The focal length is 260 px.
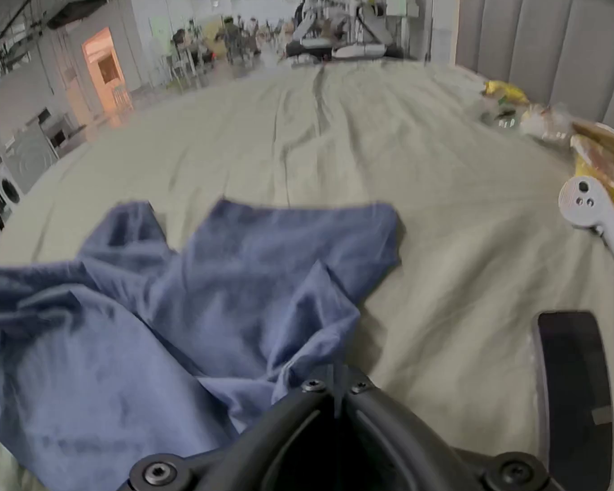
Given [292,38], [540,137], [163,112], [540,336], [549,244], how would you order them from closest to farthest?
[540,336]
[549,244]
[540,137]
[163,112]
[292,38]

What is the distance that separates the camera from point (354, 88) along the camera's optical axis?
48.4 centimetres

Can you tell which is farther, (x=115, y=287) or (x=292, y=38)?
(x=292, y=38)

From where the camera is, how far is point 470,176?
247 millimetres

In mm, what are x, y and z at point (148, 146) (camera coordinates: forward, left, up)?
(466, 349, 216)

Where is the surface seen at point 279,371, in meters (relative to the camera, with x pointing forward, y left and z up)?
(0.142, 0.018, -0.075)

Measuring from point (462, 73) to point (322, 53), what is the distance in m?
3.19

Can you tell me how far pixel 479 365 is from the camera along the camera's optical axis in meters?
0.13

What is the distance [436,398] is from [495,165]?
11.45 inches

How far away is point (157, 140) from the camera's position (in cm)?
47.4

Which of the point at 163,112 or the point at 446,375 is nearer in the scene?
the point at 446,375

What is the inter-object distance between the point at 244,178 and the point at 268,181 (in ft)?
0.12

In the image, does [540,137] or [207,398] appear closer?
[207,398]

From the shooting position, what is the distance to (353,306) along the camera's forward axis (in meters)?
0.16

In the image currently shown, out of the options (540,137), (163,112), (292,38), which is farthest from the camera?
(292,38)

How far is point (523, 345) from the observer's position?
5.02 inches

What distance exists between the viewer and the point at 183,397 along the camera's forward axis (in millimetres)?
133

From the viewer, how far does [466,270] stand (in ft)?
0.57

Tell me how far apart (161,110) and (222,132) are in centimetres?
51.2

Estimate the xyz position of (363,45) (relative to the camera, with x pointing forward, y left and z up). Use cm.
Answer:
(198.7, -48.3, 198.9)

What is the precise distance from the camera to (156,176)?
1.163ft

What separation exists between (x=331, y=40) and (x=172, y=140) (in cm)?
371.5

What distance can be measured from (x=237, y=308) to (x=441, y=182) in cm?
23.7
